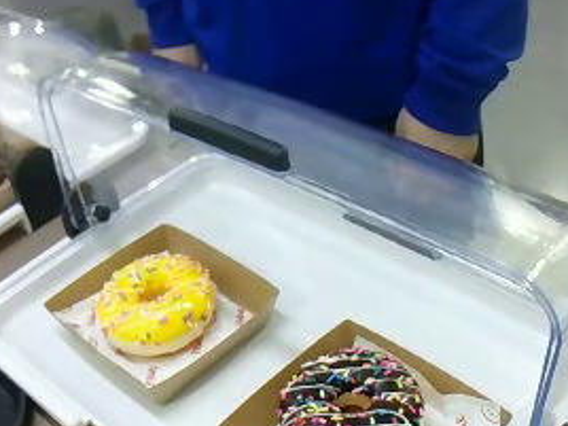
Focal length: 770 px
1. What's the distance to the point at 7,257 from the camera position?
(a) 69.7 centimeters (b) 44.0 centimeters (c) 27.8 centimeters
a
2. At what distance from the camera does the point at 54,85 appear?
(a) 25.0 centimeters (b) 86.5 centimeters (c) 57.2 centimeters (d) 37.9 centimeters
c
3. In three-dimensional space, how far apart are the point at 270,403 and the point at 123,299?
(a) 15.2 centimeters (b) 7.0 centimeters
a
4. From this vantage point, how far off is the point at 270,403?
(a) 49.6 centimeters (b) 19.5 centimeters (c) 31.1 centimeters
a
